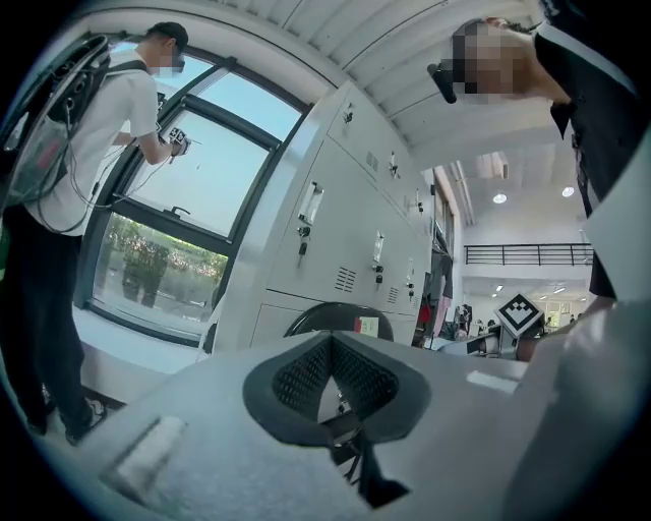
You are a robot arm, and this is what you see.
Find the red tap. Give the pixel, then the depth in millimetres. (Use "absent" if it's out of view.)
absent
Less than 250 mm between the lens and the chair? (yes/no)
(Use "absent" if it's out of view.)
No
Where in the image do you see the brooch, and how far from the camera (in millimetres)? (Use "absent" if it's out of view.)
absent
